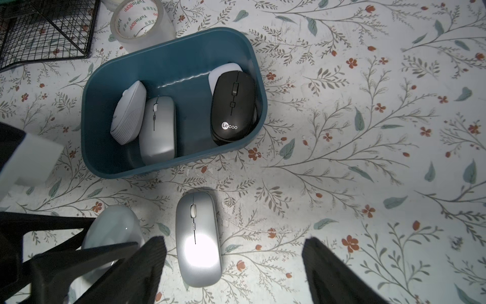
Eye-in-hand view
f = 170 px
Would the tool's pointing direction hit within 21 mm of the black mouse seen at (233, 95)?
=> no
Where is the silver mouse seen at (196, 224) left-right relative to the gripper fingers, and how far? Give it in millimeters.
=> 53 mm to the left
Distance the end effector must still advance to come level with the storage box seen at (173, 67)? Give it in millimeters.
=> 236 mm
